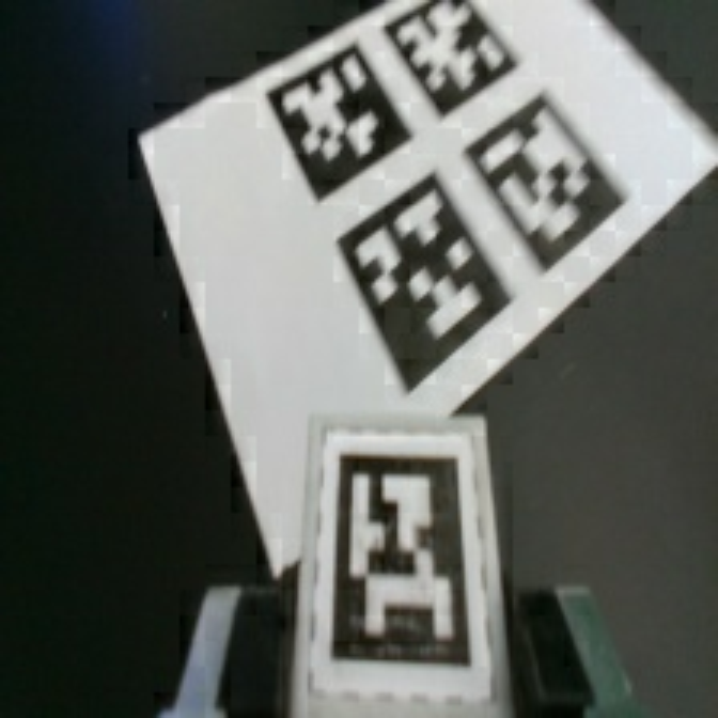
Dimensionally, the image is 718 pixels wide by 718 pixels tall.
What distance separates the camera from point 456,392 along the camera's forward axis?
0.547 ft

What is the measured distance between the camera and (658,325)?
181mm

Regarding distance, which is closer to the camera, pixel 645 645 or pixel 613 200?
pixel 645 645

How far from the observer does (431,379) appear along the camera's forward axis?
16.9 centimetres

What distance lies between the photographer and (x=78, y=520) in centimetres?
14.7

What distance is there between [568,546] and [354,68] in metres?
0.151

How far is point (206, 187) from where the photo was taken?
0.202 meters

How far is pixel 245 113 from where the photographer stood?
0.221 metres

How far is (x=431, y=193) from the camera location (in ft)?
0.667

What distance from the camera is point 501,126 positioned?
0.220m

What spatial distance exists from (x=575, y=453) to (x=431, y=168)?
0.087 metres

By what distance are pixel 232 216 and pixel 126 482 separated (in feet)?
0.231

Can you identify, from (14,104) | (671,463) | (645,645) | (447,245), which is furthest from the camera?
(14,104)

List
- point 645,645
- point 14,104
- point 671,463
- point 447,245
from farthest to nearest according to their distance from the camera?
point 14,104
point 447,245
point 671,463
point 645,645

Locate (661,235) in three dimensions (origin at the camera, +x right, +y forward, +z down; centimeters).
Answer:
(11.6, 19.8, -2.6)

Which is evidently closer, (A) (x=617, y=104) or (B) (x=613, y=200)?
(B) (x=613, y=200)

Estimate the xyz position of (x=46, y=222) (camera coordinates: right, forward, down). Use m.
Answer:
(-0.121, 0.193, -0.028)

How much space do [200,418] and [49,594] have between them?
0.048 metres

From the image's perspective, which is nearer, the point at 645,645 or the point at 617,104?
the point at 645,645

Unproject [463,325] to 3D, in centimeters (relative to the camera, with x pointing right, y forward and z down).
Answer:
(3.5, 17.8, -0.6)

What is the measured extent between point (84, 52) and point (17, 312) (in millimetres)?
94

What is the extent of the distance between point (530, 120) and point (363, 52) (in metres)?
0.078

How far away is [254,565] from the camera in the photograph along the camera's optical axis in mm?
144
